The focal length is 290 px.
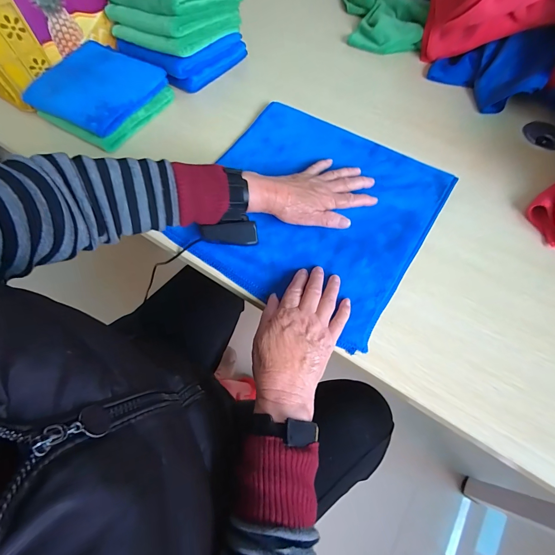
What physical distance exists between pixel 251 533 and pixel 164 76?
63.9cm

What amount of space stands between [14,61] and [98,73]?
0.450ft

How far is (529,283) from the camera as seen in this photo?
15.03 inches

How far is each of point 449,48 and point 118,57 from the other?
0.614 metres

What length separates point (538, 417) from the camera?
1.016 ft

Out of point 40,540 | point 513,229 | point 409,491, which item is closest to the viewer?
point 40,540

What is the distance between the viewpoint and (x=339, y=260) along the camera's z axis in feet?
1.251

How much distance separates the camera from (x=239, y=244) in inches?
14.87

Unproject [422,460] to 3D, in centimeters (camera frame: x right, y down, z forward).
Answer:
(50.6, 63.9, 102.4)

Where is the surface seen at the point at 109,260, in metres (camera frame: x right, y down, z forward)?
(-0.302, -0.031, 0.528)

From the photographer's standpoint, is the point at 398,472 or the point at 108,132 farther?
the point at 398,472

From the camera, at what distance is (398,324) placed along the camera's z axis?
1.160 feet

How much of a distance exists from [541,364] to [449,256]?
157mm

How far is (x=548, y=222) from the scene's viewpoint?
15.98 inches

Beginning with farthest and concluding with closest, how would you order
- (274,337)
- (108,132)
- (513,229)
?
(108,132) → (513,229) → (274,337)

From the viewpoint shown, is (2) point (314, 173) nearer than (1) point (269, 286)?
No

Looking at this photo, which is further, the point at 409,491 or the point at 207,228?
the point at 409,491

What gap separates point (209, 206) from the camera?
0.347 metres

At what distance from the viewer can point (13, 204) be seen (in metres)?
0.228

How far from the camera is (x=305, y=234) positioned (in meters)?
0.400

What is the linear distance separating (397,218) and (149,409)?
38.0cm

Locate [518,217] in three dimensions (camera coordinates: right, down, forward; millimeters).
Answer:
(348, -87, 424)

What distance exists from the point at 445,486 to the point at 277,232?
107.3 cm
